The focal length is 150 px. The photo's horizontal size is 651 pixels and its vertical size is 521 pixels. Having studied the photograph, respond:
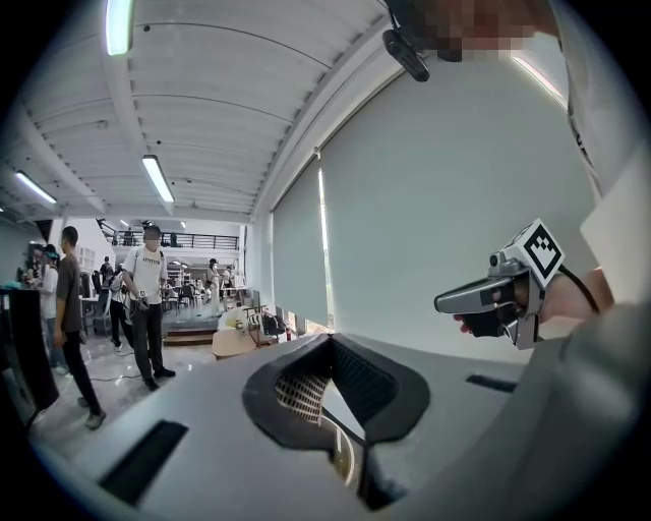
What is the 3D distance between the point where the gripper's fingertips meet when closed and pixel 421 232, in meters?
0.803

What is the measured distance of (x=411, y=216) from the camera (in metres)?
0.764

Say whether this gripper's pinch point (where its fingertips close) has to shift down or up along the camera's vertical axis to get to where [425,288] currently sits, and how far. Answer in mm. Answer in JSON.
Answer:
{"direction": "down", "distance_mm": 97}

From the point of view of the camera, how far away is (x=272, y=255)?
9.321 feet

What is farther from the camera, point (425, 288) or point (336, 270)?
point (336, 270)

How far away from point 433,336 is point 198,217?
14.522 feet

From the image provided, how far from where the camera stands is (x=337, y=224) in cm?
128.6

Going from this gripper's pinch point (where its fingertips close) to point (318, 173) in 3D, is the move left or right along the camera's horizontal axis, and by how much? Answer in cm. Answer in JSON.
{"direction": "left", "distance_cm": 9.5}

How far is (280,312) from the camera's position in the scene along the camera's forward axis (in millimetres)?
2741

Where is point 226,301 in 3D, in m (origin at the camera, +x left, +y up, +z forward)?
(2.709, -1.154, 3.635)

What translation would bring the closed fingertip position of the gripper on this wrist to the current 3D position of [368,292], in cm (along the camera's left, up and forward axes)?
(-27.3, -17.3, 89.2)

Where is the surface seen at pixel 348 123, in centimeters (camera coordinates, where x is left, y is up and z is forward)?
(-20.1, 127.5, 116.2)

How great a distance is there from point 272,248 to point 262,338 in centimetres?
168.3

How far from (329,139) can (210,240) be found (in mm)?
4972

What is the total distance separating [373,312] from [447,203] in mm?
767

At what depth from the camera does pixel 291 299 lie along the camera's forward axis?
6.624 feet

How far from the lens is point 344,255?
1206mm

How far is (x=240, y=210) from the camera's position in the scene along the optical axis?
3.377 metres

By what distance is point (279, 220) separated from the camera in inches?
100.95

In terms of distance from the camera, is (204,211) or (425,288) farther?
(204,211)

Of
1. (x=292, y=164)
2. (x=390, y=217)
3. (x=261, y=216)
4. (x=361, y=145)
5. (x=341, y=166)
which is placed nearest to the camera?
(x=390, y=217)

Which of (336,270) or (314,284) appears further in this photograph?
(314,284)

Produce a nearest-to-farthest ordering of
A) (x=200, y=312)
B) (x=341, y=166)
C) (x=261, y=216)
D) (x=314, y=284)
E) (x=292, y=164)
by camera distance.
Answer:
(x=341, y=166), (x=314, y=284), (x=292, y=164), (x=261, y=216), (x=200, y=312)

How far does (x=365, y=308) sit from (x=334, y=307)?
0.350 meters

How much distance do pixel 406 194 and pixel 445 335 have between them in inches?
30.37

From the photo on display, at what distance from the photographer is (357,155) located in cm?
108.3

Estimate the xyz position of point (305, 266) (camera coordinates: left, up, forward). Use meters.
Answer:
(0.237, -0.079, 1.694)
